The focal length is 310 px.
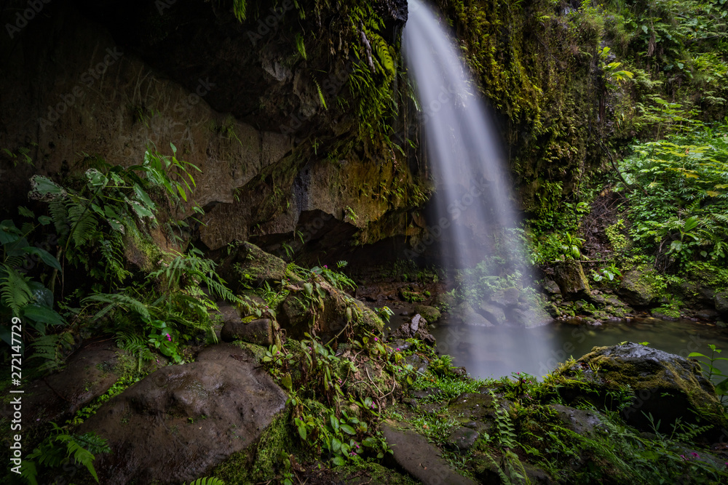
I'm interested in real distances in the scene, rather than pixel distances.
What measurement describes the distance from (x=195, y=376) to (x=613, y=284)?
31.1 feet

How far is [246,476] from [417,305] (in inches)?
240

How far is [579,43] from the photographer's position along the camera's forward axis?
8.88 meters

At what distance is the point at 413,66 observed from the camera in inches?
245

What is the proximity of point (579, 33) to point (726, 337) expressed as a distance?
27.5ft

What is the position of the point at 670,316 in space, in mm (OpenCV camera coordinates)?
(7069, 1715, 7086)

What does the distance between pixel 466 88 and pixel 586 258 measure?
5565mm

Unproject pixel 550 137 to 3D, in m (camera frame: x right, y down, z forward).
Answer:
(5.08, -2.87, 8.35)

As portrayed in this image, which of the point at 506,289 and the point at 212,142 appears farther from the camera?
the point at 506,289

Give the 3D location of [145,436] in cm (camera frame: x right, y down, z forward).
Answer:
(-118, 105, 166)

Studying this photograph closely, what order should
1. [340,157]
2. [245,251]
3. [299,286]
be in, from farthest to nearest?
[340,157]
[245,251]
[299,286]

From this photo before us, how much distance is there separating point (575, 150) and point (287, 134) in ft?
27.6

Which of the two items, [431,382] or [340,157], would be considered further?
[340,157]

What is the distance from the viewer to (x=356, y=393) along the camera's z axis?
2.73 meters

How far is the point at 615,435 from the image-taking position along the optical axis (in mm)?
2303

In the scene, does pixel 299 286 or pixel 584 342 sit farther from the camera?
pixel 584 342

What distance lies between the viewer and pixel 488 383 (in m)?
3.65

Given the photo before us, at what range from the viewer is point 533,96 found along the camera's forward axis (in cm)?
784

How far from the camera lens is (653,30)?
968 cm

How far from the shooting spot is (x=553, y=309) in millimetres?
7523

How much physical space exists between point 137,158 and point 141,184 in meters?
0.68

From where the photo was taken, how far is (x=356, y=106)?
15.8 ft

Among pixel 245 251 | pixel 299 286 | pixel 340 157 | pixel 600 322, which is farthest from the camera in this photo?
pixel 600 322
